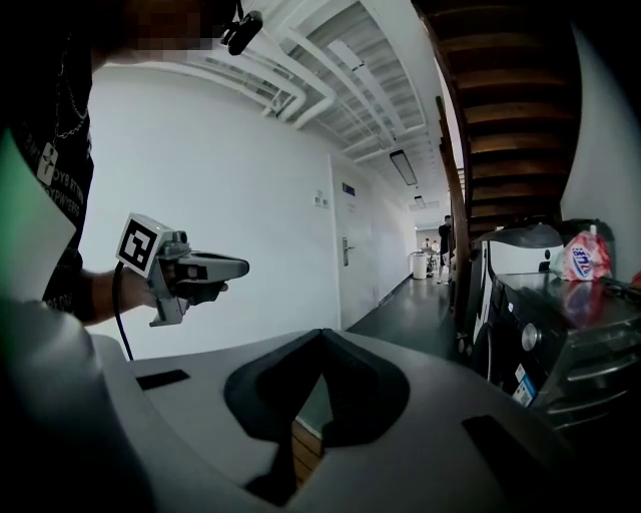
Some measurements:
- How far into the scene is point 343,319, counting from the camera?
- 1.670 m
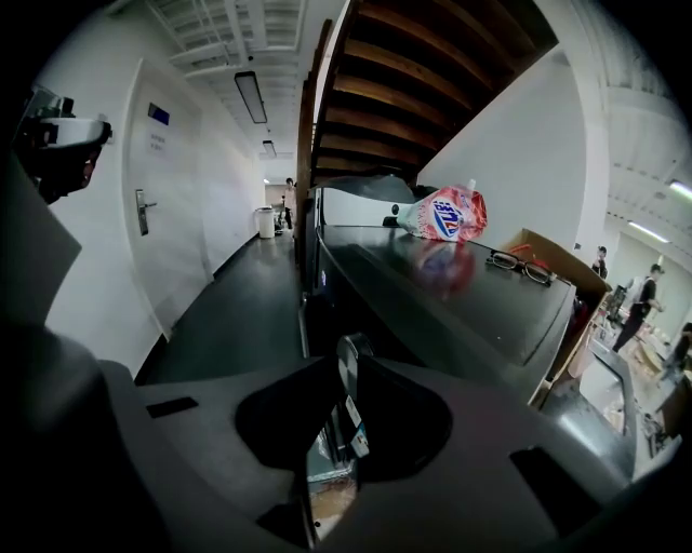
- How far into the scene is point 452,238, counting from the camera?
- 0.444 m
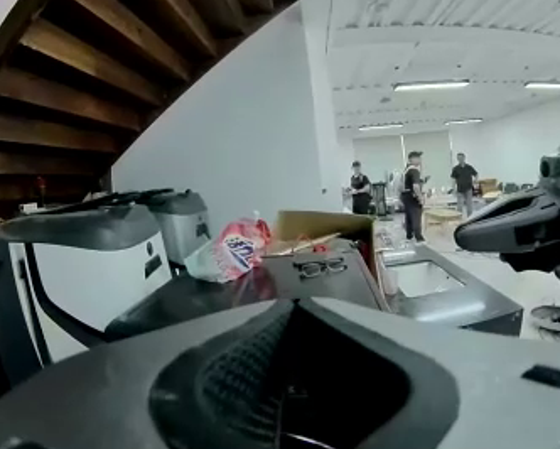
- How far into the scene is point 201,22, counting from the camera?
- 1.298 m
